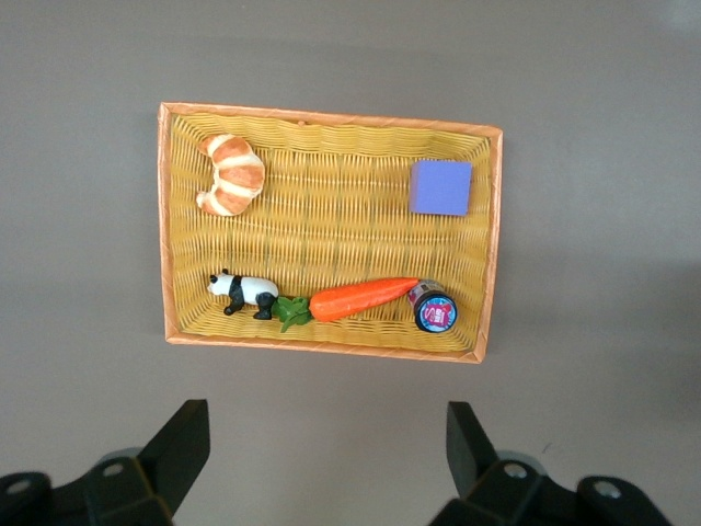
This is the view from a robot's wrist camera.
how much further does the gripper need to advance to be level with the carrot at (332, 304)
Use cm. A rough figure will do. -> 38 centimetres
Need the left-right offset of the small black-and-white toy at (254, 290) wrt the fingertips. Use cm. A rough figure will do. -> left 12 centimetres
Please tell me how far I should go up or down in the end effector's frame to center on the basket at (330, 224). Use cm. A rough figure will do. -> up 8 centimetres
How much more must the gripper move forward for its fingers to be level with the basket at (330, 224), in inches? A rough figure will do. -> 16 inches
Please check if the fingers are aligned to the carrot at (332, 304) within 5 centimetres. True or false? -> true
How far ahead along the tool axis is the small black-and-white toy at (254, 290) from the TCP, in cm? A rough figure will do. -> 38 centimetres
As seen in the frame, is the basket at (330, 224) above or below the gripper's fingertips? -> above
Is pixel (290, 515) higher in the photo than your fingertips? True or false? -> false
